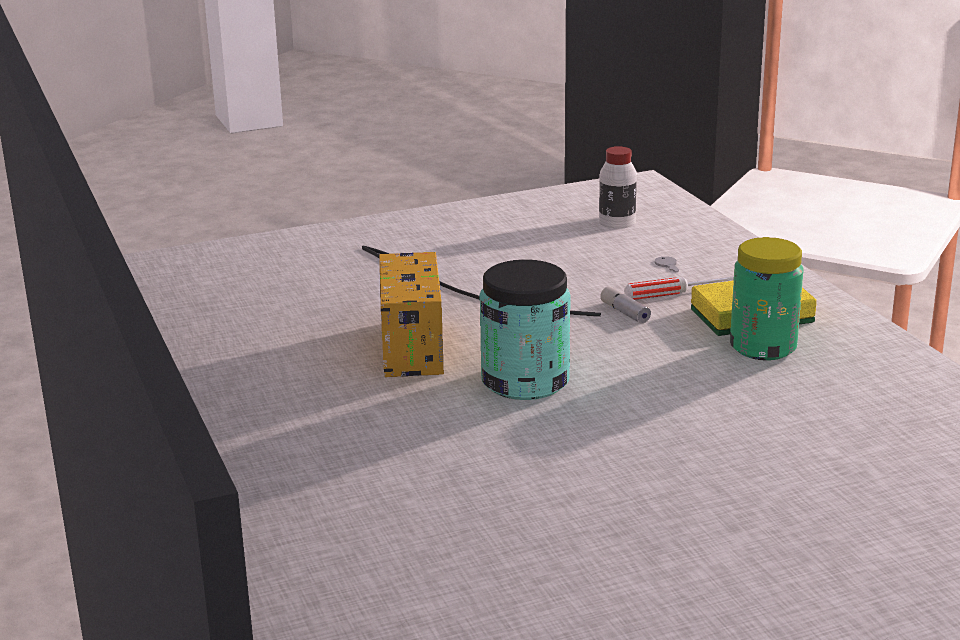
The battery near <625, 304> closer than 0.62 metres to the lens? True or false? False.
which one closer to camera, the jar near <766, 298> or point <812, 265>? The jar near <766, 298>.
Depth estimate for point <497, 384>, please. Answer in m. 1.38 metres.
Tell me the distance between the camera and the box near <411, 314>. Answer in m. 1.40 metres.
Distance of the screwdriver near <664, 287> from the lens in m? 1.58 metres.
